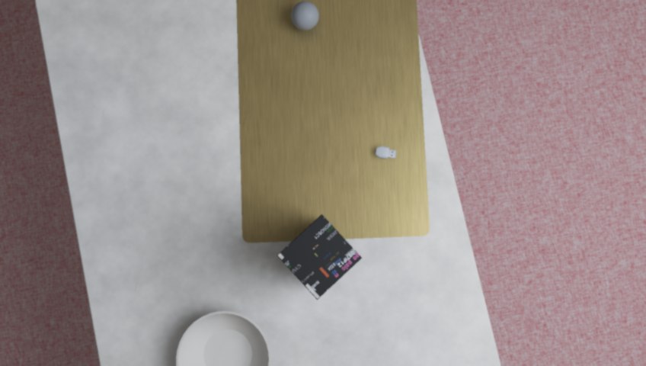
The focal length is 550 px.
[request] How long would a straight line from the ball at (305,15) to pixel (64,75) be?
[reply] 15.3 inches
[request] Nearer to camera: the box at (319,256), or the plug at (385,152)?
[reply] The box
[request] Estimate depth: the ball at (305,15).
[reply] 32.4 inches
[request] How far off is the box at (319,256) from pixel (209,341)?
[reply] 11.5 inches
